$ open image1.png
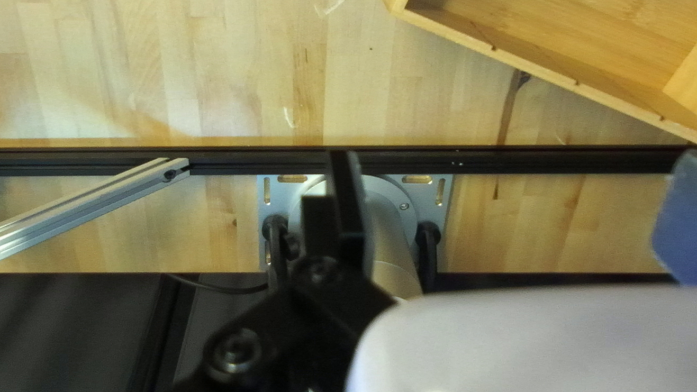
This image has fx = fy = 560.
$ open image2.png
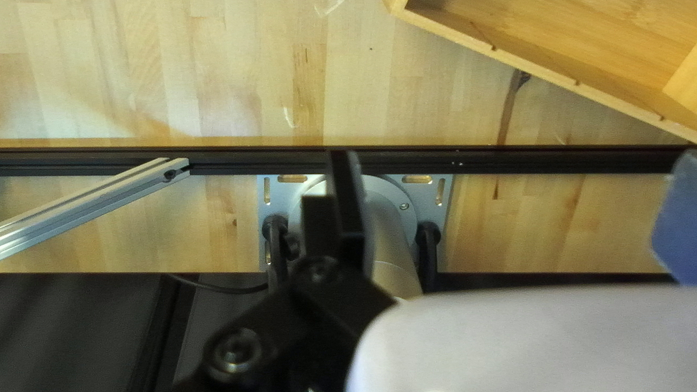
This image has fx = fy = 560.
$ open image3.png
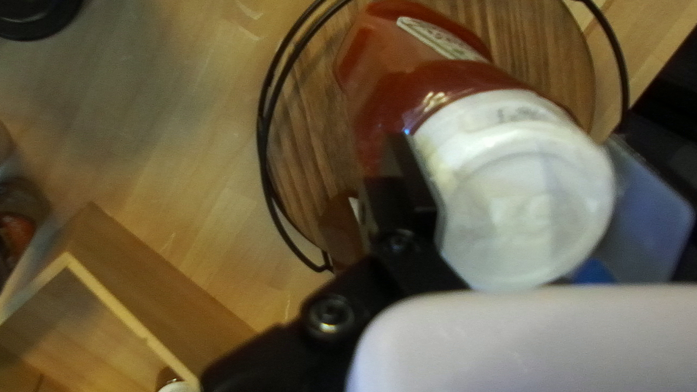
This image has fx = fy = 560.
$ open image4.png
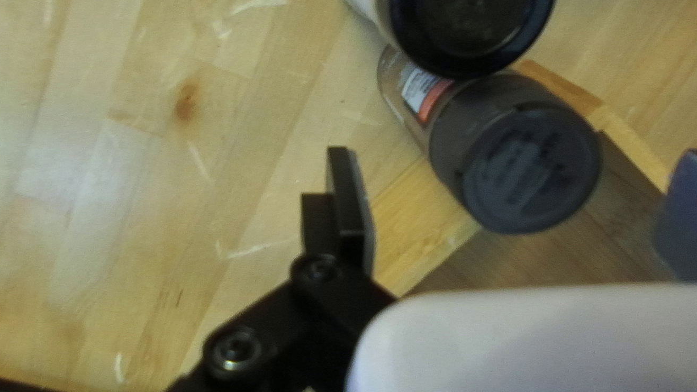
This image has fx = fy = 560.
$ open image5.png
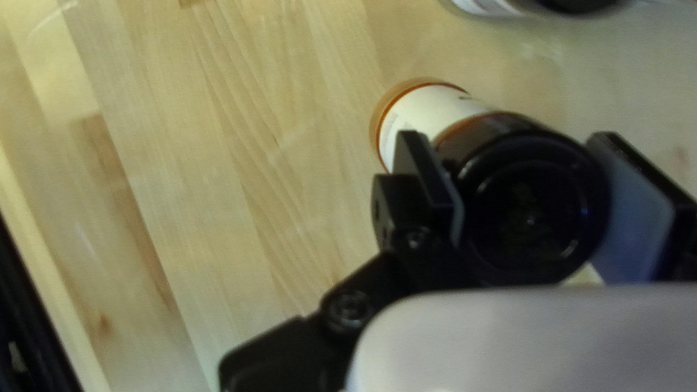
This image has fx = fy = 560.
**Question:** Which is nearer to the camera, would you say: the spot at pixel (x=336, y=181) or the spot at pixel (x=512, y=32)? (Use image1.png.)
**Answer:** spot at pixel (x=336, y=181)

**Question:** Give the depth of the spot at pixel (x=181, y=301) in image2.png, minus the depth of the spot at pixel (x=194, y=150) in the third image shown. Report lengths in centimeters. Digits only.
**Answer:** 67.0

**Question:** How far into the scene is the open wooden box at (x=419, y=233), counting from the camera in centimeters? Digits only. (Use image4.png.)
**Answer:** 25.6

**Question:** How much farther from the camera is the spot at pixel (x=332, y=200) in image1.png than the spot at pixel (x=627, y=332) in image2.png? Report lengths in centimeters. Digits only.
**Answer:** 5.1

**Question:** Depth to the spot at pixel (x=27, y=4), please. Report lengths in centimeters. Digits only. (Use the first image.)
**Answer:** 41.8

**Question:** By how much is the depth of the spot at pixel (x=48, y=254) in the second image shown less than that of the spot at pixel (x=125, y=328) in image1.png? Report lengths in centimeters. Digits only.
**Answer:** 43.3

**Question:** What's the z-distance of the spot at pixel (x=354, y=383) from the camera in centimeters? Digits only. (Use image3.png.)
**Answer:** 8.6

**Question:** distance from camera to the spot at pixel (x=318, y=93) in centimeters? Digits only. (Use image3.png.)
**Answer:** 35.4

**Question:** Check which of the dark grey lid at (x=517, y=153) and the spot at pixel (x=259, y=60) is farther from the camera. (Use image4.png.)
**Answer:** spot at pixel (x=259, y=60)

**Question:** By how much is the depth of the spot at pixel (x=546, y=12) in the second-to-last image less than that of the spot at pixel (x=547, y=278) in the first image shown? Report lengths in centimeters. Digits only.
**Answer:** 48.7

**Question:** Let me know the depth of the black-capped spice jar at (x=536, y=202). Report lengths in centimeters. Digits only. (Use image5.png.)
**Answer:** 14.4

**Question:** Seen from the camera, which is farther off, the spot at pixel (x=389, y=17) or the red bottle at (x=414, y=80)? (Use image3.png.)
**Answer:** spot at pixel (x=389, y=17)

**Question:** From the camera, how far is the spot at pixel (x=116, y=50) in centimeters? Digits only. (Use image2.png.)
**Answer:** 44.6

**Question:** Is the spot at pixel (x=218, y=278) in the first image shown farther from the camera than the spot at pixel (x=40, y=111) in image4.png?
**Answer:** Yes.

